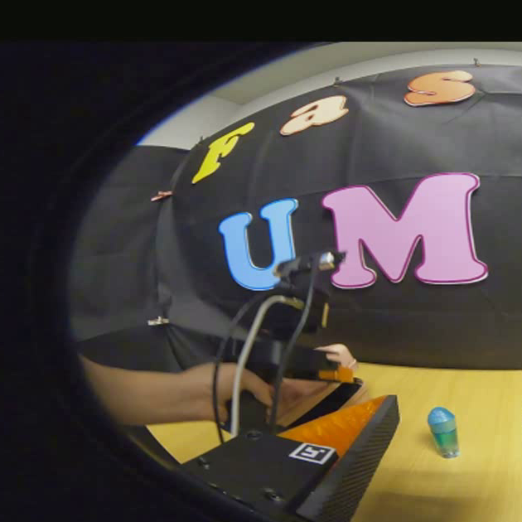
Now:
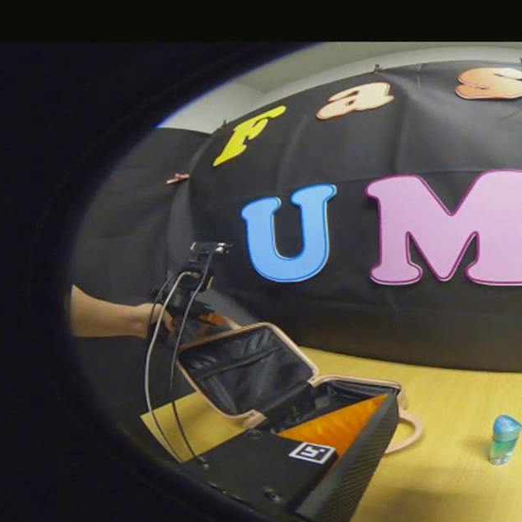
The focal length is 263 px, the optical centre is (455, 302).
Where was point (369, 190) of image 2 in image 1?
[324, 202]
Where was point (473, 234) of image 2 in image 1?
[418, 237]
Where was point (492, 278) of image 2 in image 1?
[440, 278]
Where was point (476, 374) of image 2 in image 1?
[438, 371]
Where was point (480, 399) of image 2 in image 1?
[444, 397]
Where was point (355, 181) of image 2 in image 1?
[312, 195]
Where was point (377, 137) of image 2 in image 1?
[331, 151]
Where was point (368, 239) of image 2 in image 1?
[327, 247]
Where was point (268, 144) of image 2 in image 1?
[238, 161]
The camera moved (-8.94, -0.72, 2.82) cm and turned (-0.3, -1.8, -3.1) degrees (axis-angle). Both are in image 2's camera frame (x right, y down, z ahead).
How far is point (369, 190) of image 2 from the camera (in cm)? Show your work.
Match in image 1: (324, 202)
Lens distortion: too large to triangulate
Depth: about 53.3 cm
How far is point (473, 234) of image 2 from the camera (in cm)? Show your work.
Match in image 1: (418, 237)
Lens distortion: too large to triangulate
Depth: about 52.6 cm
